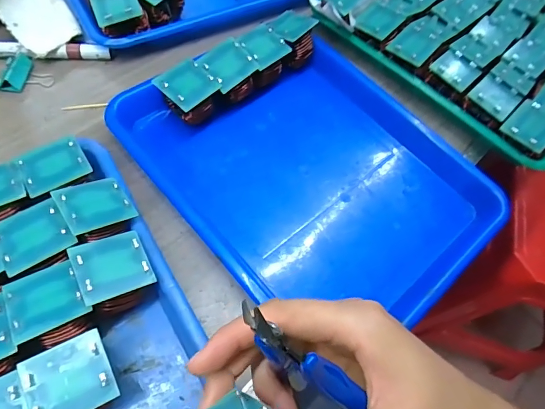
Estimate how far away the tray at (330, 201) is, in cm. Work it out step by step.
Endpoints: (145, 81), (425, 315)
Actual size ≈ 35.9 cm
Size in pixels = sqrt((425 - 145)^2 + (315 - 81)^2) = 365 px
Focal length ≈ 370 px
Distance = focal length * actual size / size in pixels = 370 * 35.9 / 365 = 36.4 cm
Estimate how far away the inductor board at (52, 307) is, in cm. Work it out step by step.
Endpoints: (12, 341), (91, 307)
Actual size ≈ 5.9 cm
Size in pixels = sqrt((91 - 12)^2 + (341 - 307)^2) = 86 px
Distance = focal length * actual size / size in pixels = 370 * 5.9 / 86 = 25.4 cm
